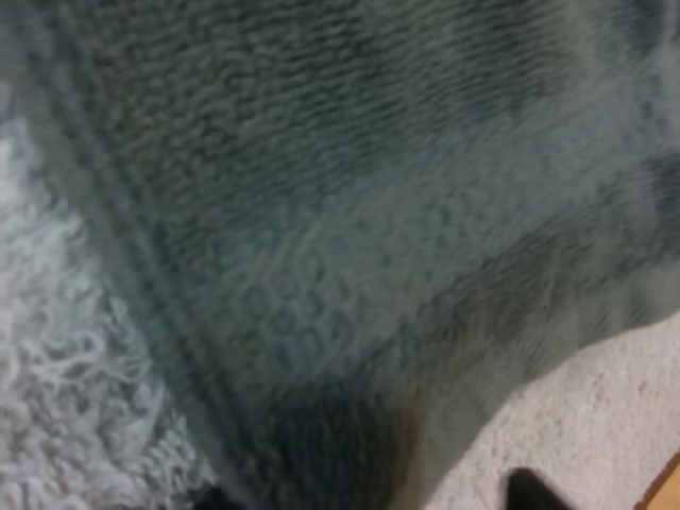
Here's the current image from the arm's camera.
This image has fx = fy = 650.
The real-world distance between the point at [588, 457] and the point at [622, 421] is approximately 2.4cm.
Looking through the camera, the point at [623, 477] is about 24.4cm away.
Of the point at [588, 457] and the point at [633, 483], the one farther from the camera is the point at [633, 483].
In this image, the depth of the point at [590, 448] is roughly 21.8cm.
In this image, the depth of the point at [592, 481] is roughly 22.5cm.
